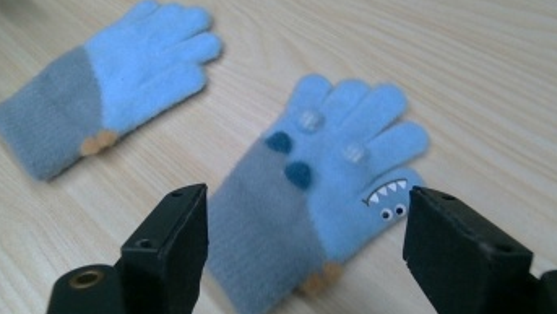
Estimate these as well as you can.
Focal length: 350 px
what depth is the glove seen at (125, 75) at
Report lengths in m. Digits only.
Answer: 0.202
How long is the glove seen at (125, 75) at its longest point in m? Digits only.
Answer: 0.134
